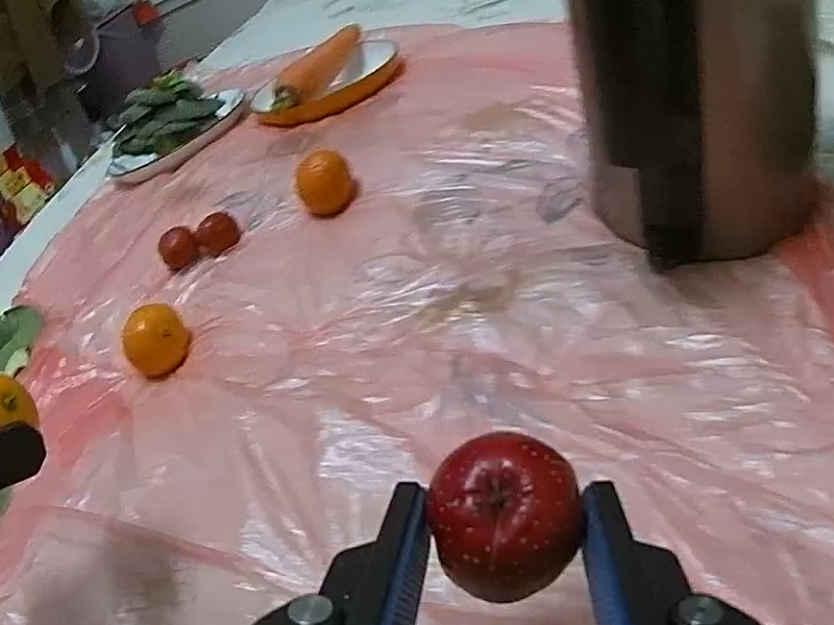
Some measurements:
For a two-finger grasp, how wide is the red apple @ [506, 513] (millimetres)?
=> around 28 millimetres
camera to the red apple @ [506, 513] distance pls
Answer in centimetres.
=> around 10.1 centimetres
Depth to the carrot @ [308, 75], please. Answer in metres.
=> around 0.535 metres
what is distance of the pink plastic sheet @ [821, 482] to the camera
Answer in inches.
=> around 7.0 inches
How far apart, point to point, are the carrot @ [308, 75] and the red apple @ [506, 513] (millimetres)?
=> around 565 millimetres
